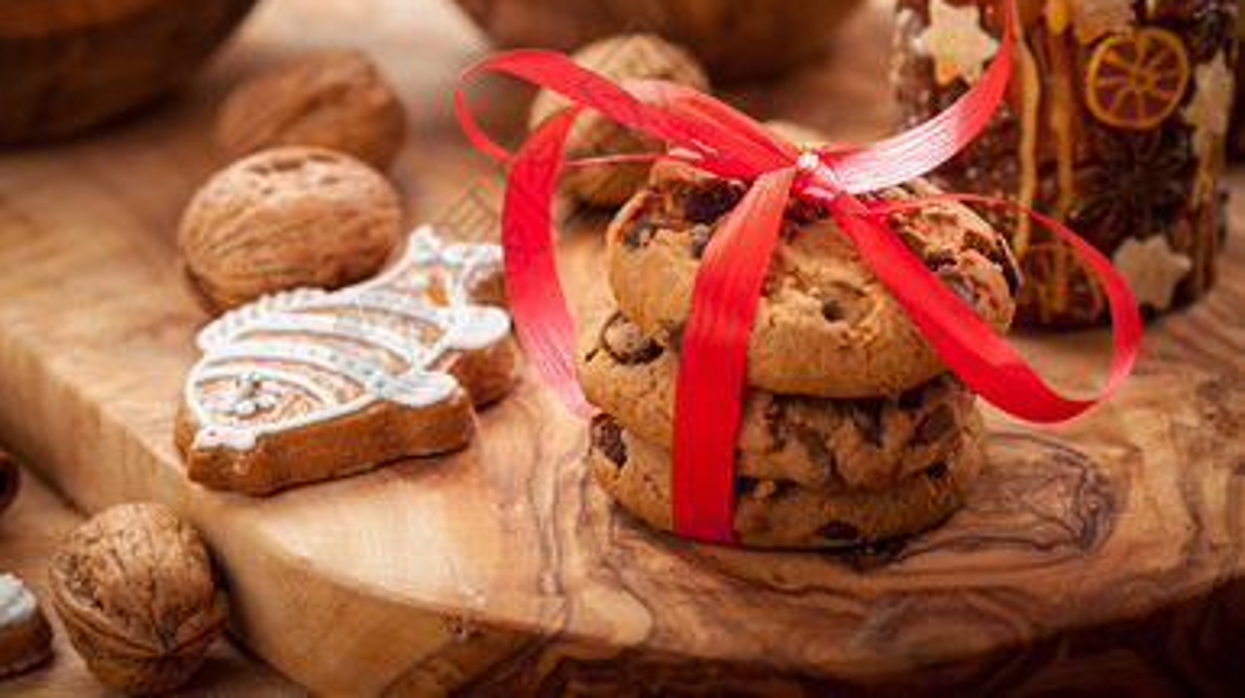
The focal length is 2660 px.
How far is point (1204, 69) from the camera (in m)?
0.505
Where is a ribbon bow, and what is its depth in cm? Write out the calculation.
Pixel: (755, 243)
Opposite edges: (502, 205), (1136, 327)
Size in the image = sqrt((1136 - 502)**2 + (327 - 205)**2) = 646 px
Physical size ~ 11.1 cm
Distance from the camera = focal length * physical size / size in the image = 2660 * 11.1 / 646 = 45.7 cm
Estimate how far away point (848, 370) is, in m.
0.443
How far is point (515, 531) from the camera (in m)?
0.471
